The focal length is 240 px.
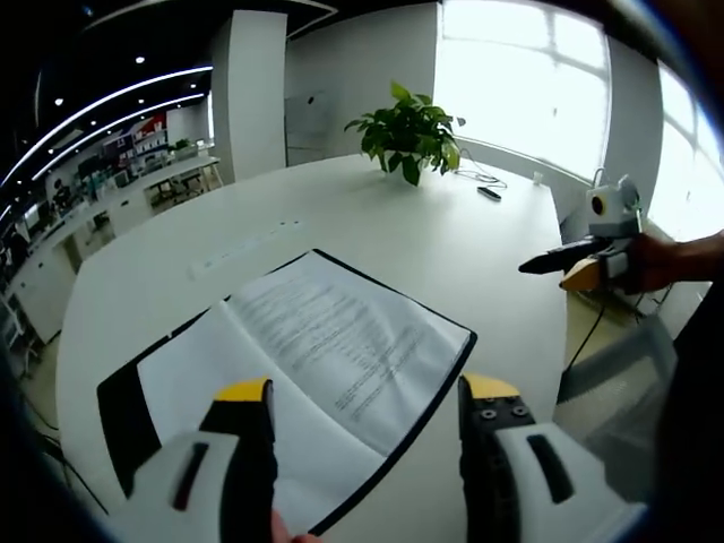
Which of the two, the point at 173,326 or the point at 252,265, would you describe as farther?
the point at 252,265

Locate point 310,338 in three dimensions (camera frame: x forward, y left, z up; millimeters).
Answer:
(269, 64, -79)

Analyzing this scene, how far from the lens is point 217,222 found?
0.55 metres

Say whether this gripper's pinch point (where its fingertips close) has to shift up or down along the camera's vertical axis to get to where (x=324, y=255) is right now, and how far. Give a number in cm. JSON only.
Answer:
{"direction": "up", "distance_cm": 8.8}

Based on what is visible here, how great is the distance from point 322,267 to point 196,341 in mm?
232

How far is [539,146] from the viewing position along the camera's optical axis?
4.946 feet

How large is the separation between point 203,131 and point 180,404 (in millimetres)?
7567

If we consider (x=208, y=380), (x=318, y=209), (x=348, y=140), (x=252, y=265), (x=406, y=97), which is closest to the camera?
(x=208, y=380)

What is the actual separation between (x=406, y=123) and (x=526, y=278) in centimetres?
61.1

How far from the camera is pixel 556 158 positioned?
57.26 inches

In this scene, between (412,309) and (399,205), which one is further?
(399,205)

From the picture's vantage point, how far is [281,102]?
2199 mm

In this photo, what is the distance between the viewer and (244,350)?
24.9cm

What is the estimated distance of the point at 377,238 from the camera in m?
0.49

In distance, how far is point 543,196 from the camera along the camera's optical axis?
974 mm

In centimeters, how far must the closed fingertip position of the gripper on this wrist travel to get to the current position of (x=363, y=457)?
11.6

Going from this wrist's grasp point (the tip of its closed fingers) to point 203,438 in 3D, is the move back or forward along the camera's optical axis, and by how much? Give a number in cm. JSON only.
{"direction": "back", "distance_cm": 6.7}

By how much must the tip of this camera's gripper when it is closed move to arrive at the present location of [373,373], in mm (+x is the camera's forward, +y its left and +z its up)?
(119, -6, -49)

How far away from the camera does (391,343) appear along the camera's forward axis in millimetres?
266

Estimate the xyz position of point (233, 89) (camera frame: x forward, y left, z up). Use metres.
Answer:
(1.683, 1.395, 1.926)

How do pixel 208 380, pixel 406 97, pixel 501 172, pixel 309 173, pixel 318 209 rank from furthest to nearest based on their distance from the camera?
pixel 501 172, pixel 309 173, pixel 406 97, pixel 318 209, pixel 208 380

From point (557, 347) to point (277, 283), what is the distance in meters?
0.44

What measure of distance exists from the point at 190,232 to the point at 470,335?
26.55 inches

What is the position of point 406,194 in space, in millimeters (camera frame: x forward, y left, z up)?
(724, -132, 247)

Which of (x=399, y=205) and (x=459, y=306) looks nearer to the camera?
(x=459, y=306)

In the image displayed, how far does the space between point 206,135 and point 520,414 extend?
7884 mm

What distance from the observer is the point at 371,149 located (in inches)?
30.37
